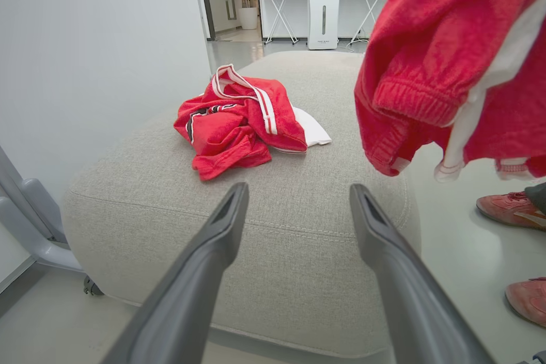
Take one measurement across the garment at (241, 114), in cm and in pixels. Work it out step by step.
Real size ≈ 16.8 cm
Edges: (179, 132), (289, 102)
Apparent size = √((289 − 179)² + (132 − 102)²) = 114 px
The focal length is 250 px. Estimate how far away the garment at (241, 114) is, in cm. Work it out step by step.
Distance = focal length × real size ÷ apparent size = 250 × 16.8 ÷ 114 = 36.8 cm
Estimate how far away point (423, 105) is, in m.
0.13
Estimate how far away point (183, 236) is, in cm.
31.6
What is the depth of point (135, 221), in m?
0.33
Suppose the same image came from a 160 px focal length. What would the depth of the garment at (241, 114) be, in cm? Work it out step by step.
Distance = focal length × real size ÷ apparent size = 160 × 16.8 ÷ 114 = 23.6 cm
